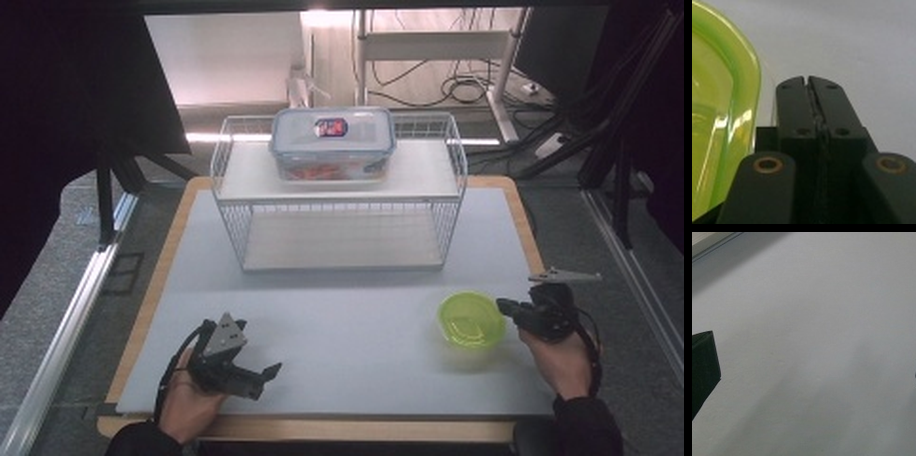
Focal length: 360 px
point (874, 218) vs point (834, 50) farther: point (834, 50)
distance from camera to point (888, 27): 7.0 in
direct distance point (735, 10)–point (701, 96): 2.2 in
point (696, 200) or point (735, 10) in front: point (696, 200)
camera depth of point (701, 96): 6.4 in
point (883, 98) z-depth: 6.4 in
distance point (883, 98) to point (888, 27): 1.5 in
